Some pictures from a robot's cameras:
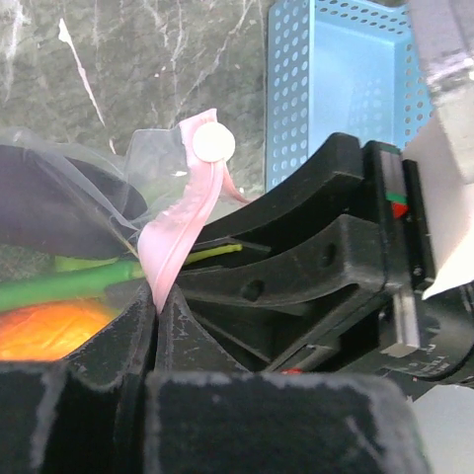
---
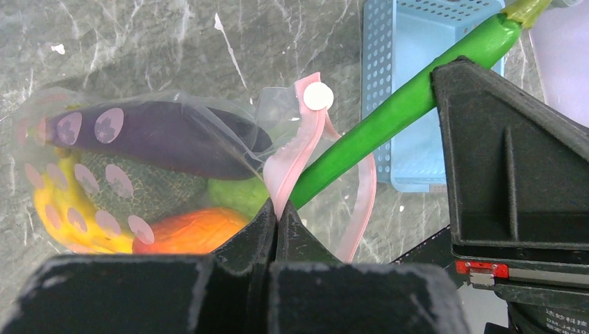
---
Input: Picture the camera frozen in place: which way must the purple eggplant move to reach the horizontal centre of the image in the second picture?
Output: right
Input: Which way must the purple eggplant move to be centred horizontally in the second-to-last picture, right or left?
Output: right
